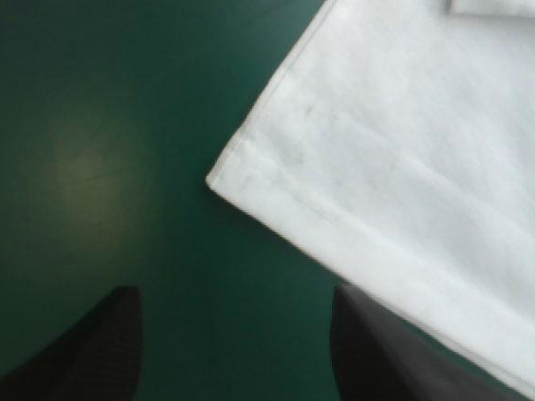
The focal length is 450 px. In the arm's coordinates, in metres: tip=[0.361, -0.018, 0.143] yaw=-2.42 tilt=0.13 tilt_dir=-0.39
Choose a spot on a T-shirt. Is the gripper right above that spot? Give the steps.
T-shirt: pixel (387, 156)
Going straight down, the gripper lands at: (248, 236)
Gap right in the picture ≈ 0.052 m
Gap up in the picture ≈ 0.032 m
Picture right, in the arm's axes = (cos(yaw), sin(yaw)) = (cos(-2.42), sin(-2.42)) = (-0.751, -0.661)
Picture up, in the arm's axes = (-sin(yaw), cos(yaw)) = (0.661, -0.751)
Move = gap right · picture right + gap up · picture up = 0.052 · (-0.751, -0.661) + 0.032 · (0.661, -0.751) = (-0.018, -0.058) m
Target = tip + move = (0.361, -0.018) + (-0.018, -0.058) = (0.343, -0.076) m
Length of the move = √((-0.018)² + (-0.058)²) = 0.061 m
Lined up (within 0.02 m)? 0.061 ≥ 0.02, so no
